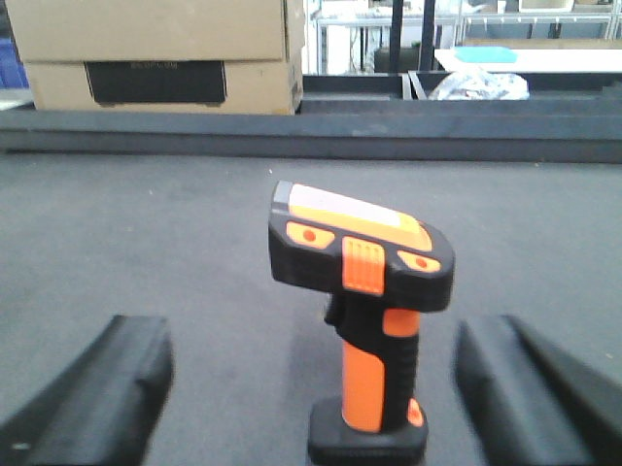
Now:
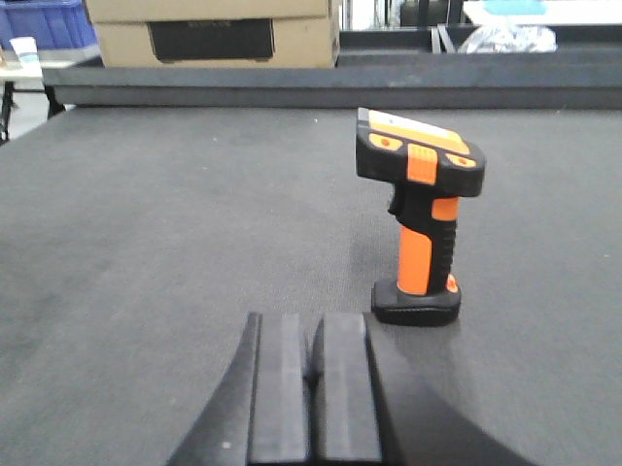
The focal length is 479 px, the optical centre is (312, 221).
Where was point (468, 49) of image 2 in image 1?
[440, 96]
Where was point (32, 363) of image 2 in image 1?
out of view
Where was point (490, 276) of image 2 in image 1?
hidden
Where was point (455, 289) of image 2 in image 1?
[419, 421]
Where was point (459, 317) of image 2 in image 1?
[425, 458]
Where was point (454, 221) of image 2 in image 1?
[415, 337]
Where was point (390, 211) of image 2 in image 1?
[327, 320]
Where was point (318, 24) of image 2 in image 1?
[274, 68]
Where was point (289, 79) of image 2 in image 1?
[242, 125]
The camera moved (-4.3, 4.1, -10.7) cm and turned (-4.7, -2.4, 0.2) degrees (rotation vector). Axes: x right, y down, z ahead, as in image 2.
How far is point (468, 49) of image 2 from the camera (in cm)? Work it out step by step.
In image 1: (440, 96)
Lens distortion: small
Corrected for the turn = (440, 96) rotated by (4.7, 2.4, -0.2) degrees = (465, 51)
Parallax in x = 465 − 468 = -3 px, too small to triangulate
Depth ≈ 161.4 cm
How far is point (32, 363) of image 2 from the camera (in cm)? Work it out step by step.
In image 1: out of view, so can't triangulate
Depth ≈ 40.7 cm
